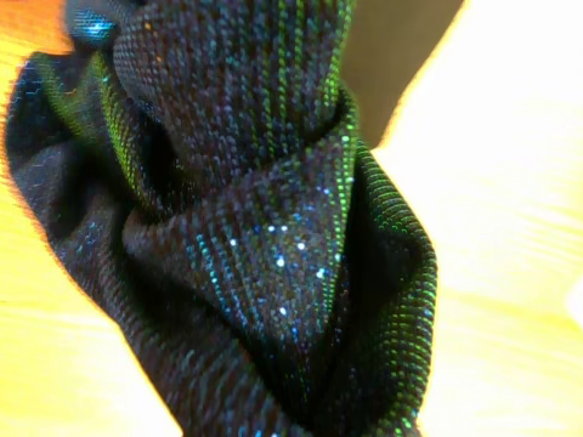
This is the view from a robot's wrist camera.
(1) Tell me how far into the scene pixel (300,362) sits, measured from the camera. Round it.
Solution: 8 centimetres.
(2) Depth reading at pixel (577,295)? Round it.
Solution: 26 centimetres.
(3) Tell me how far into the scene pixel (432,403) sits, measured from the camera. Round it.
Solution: 30 centimetres.
